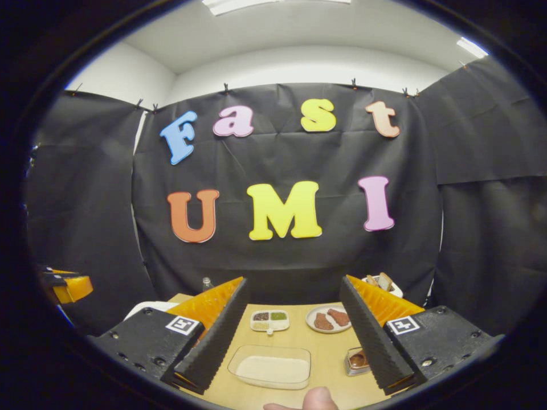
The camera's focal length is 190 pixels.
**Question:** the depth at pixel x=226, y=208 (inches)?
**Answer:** 35.0 in

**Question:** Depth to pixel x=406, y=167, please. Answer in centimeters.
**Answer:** 80.7 cm

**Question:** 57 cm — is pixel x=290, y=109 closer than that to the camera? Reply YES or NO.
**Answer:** NO

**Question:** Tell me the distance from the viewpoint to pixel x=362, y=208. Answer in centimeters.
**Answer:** 83.1 cm

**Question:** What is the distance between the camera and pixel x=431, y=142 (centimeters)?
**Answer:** 76.2 cm

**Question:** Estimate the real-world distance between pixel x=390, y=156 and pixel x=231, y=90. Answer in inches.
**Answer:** 42.1 in

